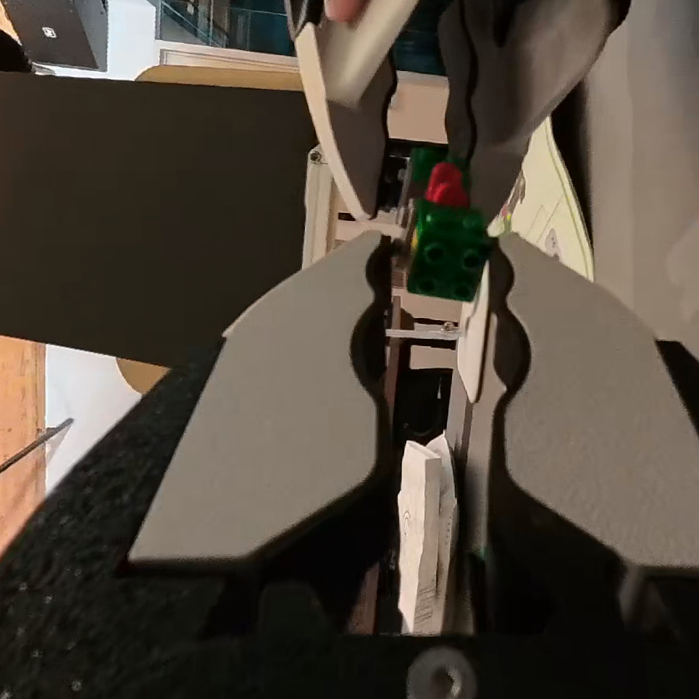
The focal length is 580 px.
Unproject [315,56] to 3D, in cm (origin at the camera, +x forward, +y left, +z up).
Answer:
(15.0, 0.8, 7.9)

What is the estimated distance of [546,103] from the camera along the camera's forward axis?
14.7 cm

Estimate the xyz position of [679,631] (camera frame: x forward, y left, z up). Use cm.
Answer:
(5.7, -3.3, -2.7)

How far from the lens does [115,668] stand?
0.062m

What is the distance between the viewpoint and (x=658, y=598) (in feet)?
0.197

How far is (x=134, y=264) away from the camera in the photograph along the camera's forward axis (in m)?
0.634

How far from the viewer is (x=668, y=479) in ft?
0.228

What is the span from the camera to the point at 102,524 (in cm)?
7.4

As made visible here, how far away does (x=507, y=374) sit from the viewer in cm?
9.8

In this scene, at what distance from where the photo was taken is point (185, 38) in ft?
12.945

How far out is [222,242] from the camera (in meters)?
0.587
